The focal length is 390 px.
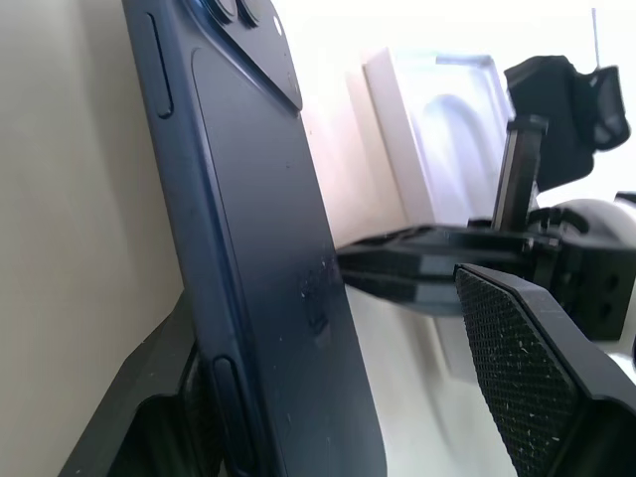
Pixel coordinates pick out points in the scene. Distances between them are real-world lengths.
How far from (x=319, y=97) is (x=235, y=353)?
0.155 m

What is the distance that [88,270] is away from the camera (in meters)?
0.090

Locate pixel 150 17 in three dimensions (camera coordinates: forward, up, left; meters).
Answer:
(0.065, 0.038, 0.029)

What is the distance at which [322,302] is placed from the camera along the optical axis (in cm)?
11.6

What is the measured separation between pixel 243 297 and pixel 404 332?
162mm

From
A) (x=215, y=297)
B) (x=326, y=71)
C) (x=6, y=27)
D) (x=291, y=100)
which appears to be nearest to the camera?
(x=215, y=297)

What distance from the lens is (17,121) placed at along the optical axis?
0.086 m

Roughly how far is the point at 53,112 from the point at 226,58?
0.144 ft

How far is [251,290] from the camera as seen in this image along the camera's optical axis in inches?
2.70

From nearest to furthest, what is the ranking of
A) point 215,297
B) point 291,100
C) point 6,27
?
point 215,297 → point 6,27 → point 291,100

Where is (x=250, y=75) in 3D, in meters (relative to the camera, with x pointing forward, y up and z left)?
(0.107, 0.045, 0.019)

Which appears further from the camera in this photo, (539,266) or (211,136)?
(539,266)

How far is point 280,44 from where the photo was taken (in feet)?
0.443

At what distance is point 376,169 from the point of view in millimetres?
218

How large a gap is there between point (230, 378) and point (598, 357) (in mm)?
59

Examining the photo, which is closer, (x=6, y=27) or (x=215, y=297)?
(x=215, y=297)

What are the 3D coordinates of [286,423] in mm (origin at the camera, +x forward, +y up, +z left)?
(70, -33, 6)

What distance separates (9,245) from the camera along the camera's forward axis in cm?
8.0

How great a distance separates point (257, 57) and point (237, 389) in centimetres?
8.9

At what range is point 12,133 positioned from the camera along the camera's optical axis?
85mm

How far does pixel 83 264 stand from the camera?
0.293 feet

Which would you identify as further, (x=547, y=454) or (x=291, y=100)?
(x=291, y=100)
